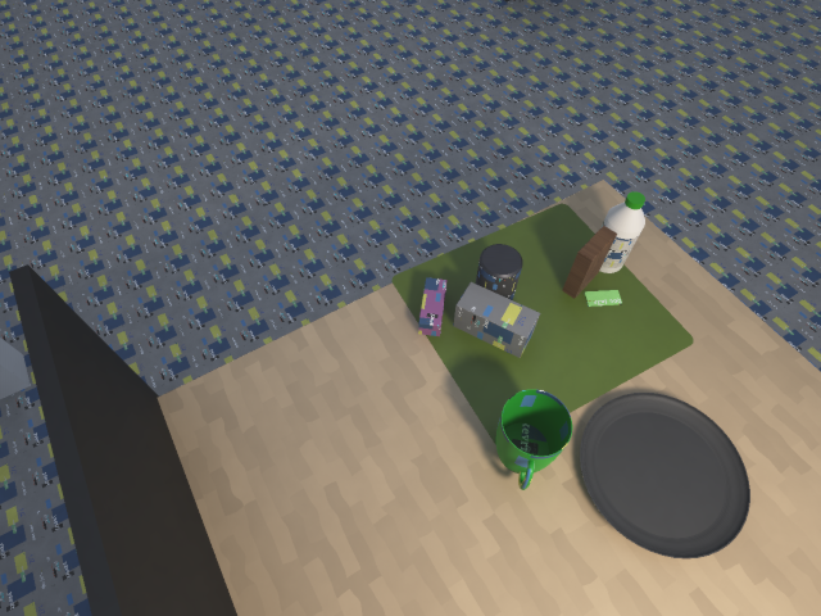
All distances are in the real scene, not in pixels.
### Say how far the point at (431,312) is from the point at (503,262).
15 centimetres.

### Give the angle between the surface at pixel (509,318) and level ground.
0°.

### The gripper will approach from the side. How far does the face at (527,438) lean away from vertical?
90°.

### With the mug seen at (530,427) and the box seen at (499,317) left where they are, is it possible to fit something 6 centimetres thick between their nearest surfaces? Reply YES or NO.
YES.

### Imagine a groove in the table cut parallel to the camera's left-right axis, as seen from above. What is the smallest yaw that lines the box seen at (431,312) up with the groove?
82°.

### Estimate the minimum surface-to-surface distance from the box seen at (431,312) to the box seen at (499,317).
2 centimetres.

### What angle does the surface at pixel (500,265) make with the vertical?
90°.

